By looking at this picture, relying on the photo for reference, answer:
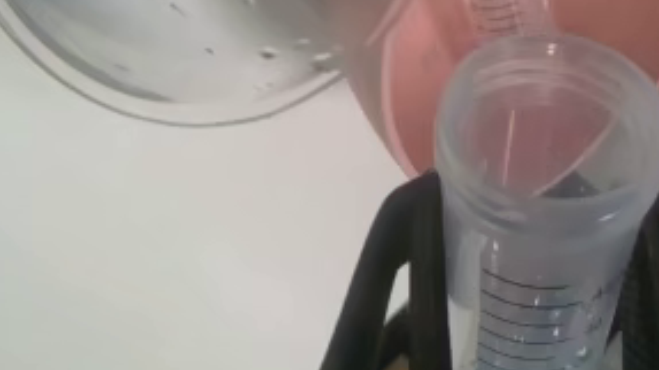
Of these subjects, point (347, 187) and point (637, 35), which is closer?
point (637, 35)

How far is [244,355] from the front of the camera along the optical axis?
1.165 feet

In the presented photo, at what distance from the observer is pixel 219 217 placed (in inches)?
11.82

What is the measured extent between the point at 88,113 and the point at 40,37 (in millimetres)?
29

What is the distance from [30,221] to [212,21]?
0.283ft

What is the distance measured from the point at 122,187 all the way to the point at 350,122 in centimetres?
9.1

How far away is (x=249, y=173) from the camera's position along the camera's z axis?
0.973 feet

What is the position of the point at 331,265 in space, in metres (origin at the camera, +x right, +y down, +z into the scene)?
(0.002, 0.038, 0.355)

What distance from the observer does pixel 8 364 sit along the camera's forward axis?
284mm

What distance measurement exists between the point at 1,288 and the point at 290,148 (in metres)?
0.110

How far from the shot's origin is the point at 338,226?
0.341m

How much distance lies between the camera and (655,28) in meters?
0.279

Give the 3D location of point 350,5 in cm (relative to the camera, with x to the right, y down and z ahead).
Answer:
(0.7, -5.3, 22.7)

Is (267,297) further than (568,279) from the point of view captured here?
Yes

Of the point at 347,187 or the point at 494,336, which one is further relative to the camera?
the point at 347,187

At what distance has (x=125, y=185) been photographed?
270mm

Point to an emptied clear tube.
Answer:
(529, 279)

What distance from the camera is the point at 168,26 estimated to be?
246 millimetres
